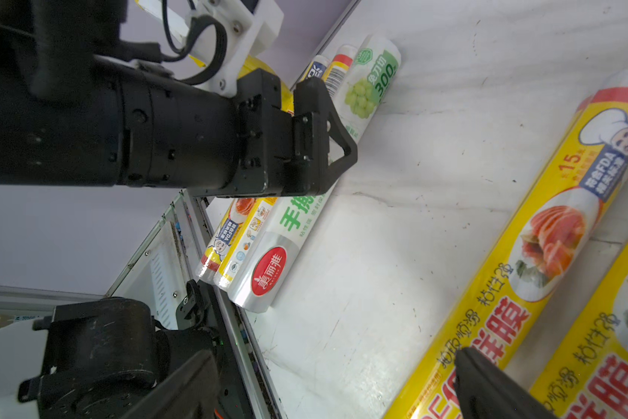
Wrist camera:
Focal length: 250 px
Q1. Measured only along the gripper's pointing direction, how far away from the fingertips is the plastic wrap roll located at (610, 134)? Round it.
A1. The plastic wrap roll located at (610, 134) is 9 cm ahead.

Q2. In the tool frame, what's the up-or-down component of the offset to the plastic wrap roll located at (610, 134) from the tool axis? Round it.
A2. Move 6 cm up.

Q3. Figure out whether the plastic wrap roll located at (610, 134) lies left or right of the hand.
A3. My answer: right.

